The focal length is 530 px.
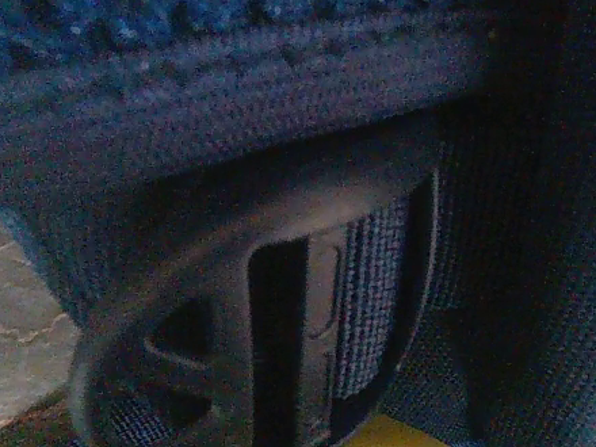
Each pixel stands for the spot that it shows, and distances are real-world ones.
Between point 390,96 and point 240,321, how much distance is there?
28 millimetres

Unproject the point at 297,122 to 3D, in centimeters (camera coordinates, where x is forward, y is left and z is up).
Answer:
(5.4, 0.0, 1.0)

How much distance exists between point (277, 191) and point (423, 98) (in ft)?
0.066

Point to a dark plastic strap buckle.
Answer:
(259, 354)

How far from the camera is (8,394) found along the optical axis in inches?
4.00

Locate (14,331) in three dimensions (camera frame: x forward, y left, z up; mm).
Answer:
(100, 54, -20)

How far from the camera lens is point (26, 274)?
0.326ft

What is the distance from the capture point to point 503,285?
77 millimetres

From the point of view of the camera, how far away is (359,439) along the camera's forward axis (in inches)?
3.00

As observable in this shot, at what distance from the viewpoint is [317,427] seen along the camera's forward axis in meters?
0.065

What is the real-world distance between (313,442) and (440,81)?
0.045 m

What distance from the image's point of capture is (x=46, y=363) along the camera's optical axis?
0.105 metres

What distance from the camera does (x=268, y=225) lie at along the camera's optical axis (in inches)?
2.00

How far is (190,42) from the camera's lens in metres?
0.049

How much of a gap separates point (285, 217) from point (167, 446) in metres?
0.030
